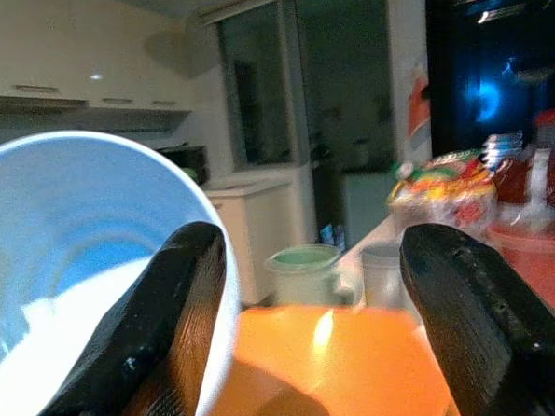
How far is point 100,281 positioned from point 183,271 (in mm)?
155

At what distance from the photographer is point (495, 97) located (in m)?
0.78

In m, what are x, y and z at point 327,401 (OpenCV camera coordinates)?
(0.038, 0.147, 0.288)

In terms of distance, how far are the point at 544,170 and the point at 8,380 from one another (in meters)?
0.61

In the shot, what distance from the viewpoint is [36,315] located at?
0.641 ft

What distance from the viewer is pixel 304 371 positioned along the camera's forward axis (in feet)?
1.03

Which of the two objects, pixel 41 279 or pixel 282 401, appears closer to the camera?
pixel 41 279

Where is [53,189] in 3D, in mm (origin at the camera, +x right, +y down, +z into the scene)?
(-108, -9, 185)

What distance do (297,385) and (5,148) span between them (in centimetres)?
25.6

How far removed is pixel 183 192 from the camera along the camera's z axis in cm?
17.1

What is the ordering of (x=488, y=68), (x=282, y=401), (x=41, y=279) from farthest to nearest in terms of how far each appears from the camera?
(x=488, y=68) → (x=282, y=401) → (x=41, y=279)

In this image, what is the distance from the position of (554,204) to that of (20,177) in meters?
0.59

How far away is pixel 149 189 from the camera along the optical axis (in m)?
0.19

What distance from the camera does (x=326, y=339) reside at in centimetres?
33.7

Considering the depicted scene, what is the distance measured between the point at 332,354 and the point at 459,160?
55.7 cm

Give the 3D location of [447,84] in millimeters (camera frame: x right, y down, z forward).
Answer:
(373, -272, 823)

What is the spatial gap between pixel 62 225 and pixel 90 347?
0.16 metres

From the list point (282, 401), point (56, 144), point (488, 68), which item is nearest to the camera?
point (56, 144)

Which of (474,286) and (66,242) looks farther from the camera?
(66,242)

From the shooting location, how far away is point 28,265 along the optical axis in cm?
19.4

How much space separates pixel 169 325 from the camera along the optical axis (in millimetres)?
61

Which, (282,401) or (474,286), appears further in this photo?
(282,401)

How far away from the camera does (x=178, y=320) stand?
6.3 cm
